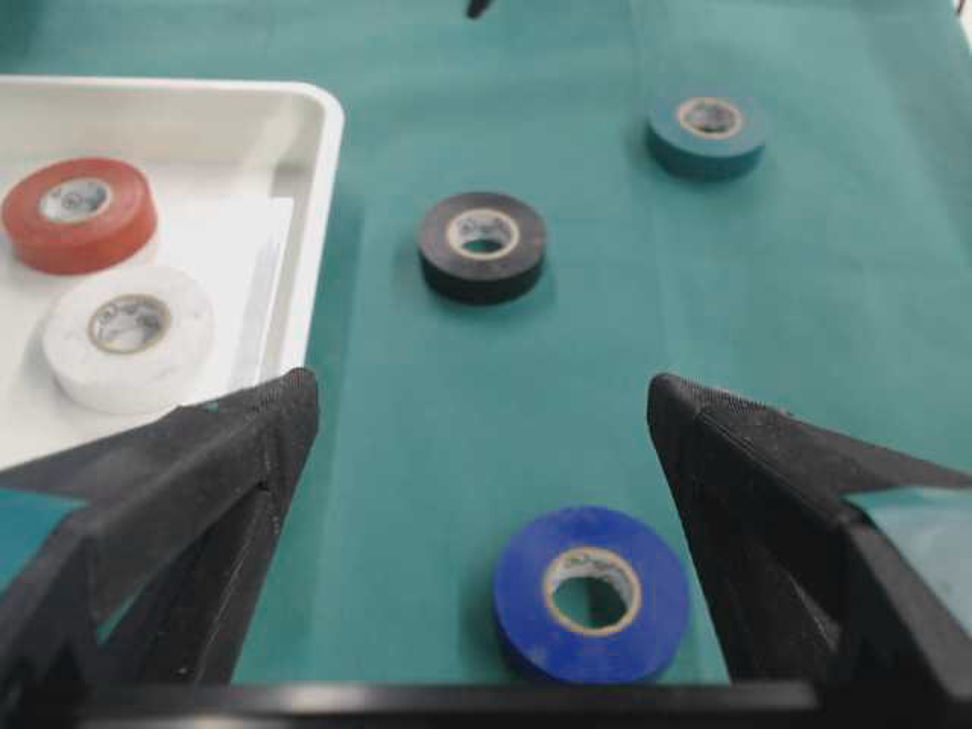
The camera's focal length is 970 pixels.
A gripper closing on the white tape @ 129,333 needs an opening of about 75 millimetres.
A string stretched from the white tape @ 129,333 to the blue roll @ 596,542 would measure 235 millimetres.
The black tape @ 480,239 measures 63 millimetres across.
